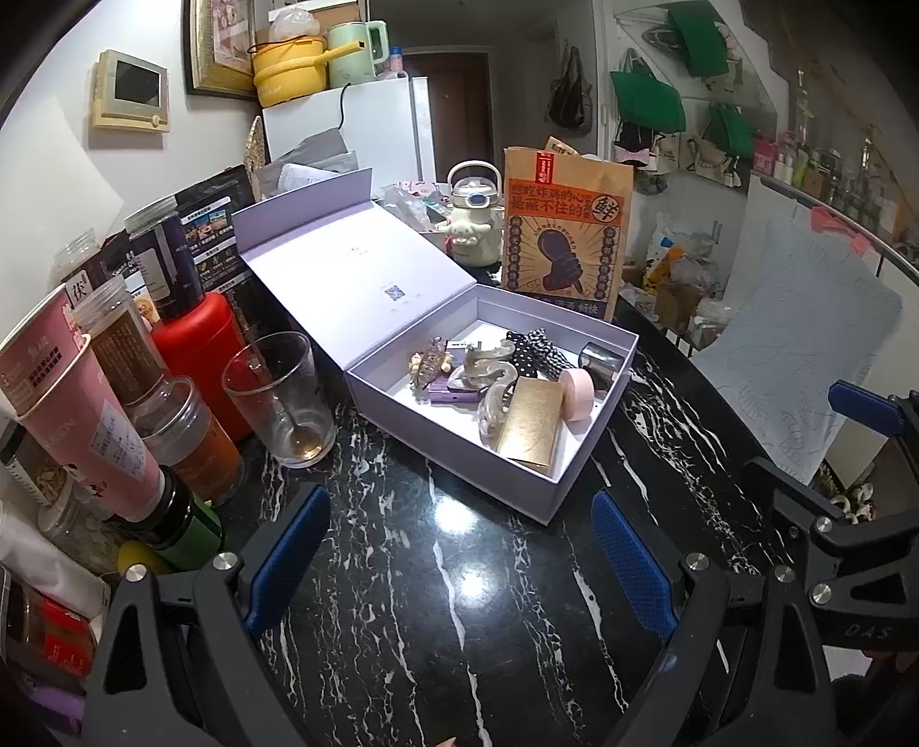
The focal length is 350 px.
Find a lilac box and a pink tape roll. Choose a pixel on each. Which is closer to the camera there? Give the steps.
Lilac box: pixel (371, 291), depth ≈ 38.5 cm
Pink tape roll: pixel (575, 380), depth ≈ 30.8 cm
Depths: 30.8 < 38.5
Answer: pink tape roll
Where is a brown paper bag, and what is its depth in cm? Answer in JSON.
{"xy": [566, 214], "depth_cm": 36.2}
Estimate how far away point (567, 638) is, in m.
0.19
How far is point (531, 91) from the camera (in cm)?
210.4
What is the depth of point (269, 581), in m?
0.07
